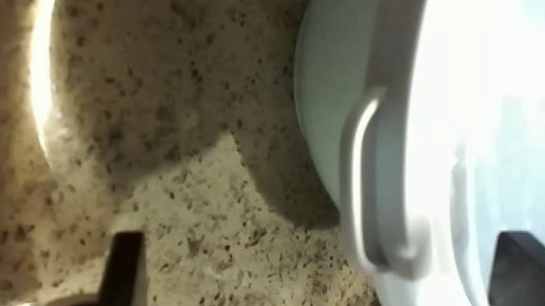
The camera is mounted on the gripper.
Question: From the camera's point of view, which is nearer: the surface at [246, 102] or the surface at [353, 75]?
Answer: The surface at [353, 75].

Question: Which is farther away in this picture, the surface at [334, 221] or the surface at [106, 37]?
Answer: The surface at [334, 221].

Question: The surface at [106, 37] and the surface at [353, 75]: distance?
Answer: 2.8 inches.

